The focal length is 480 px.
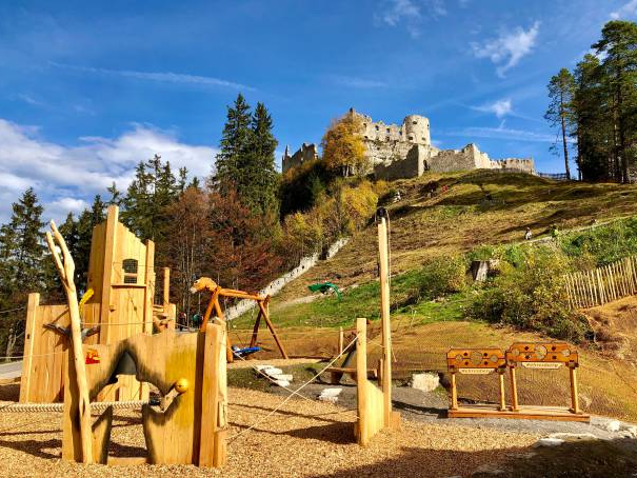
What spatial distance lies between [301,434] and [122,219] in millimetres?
35722

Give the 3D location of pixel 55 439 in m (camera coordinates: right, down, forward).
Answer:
(-3.31, 2.52, 6.11)

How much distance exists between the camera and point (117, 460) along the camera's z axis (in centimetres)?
515

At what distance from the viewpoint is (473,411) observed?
29.0ft

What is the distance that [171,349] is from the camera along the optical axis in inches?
209

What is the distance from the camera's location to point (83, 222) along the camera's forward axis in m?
36.9

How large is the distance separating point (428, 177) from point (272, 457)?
49.9m

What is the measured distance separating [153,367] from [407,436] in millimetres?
3891

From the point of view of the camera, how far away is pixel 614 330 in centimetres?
1276

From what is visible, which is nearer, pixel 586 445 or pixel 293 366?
pixel 586 445

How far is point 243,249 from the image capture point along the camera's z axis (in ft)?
105

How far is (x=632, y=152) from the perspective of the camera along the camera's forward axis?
38.1 metres

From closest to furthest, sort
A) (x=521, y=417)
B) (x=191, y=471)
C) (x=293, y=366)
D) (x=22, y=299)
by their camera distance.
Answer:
(x=191, y=471) → (x=521, y=417) → (x=293, y=366) → (x=22, y=299)

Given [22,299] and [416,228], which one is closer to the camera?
[22,299]

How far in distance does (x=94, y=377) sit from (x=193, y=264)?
25.1 meters

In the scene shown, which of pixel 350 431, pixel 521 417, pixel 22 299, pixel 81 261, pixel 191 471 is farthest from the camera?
pixel 81 261

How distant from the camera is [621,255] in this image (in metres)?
17.0

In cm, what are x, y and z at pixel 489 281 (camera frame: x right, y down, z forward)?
(638, 159, 1806)

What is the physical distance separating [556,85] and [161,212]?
120 feet

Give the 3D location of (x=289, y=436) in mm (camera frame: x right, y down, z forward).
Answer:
(-410, 2750, 6749)

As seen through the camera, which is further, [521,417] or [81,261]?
[81,261]

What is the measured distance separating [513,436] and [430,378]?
11.3 feet

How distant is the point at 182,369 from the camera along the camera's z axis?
5251 millimetres
